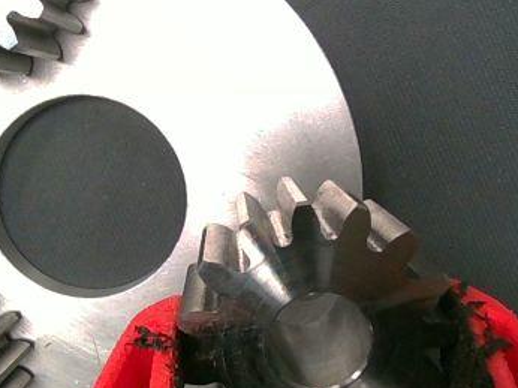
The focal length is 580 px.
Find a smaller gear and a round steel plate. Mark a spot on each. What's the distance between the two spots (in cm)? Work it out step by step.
Smaller gear: pixel (309, 301), depth ≈ 8.7 cm
Round steel plate: pixel (192, 42), depth ≈ 13.9 cm
Offset across the image ≈ 5.5 cm
Depth offset = 13.9 - 8.7 = 5.2 cm
Straight-line distance = √(offset across the image² + depth offset²) = √(5.5² + 5.2²) = 7.6 cm
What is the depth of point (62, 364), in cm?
14.5
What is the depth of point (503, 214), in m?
0.15
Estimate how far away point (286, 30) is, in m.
0.14
